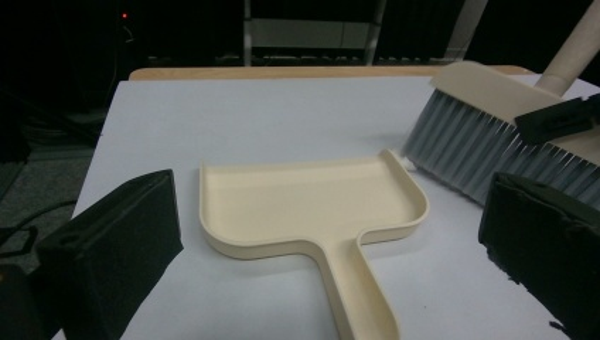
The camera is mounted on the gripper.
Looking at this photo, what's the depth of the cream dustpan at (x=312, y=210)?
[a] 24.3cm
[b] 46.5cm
a

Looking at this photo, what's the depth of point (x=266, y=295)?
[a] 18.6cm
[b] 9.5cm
a

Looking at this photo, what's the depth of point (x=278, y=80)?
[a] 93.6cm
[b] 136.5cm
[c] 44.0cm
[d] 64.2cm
c

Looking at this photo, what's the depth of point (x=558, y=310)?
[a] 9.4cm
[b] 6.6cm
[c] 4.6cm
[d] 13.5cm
b

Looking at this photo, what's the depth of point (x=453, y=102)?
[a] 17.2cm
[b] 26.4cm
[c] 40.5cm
b

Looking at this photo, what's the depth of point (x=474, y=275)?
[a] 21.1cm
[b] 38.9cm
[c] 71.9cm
a

